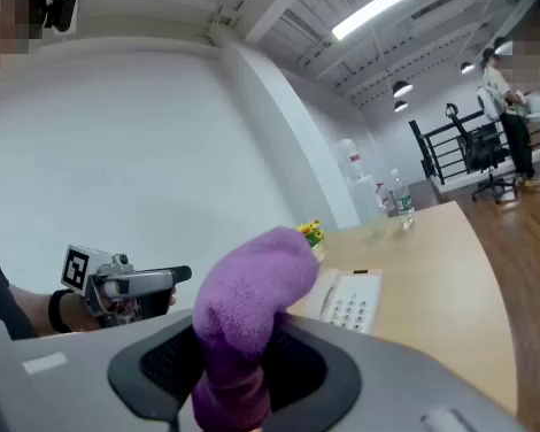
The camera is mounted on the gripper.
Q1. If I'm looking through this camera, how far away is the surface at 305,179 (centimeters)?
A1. It's roughly 139.8 cm from the lens.

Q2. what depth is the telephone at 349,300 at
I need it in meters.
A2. Approximately 0.369 m.

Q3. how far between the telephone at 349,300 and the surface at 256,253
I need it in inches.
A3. I'd say 14.9 in.

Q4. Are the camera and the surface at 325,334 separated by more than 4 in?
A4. No.

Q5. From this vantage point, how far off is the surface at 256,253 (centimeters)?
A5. The camera is 9.4 cm from the surface at 256,253.

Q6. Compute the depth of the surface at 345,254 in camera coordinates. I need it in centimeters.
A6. About 70.0 cm from the camera.

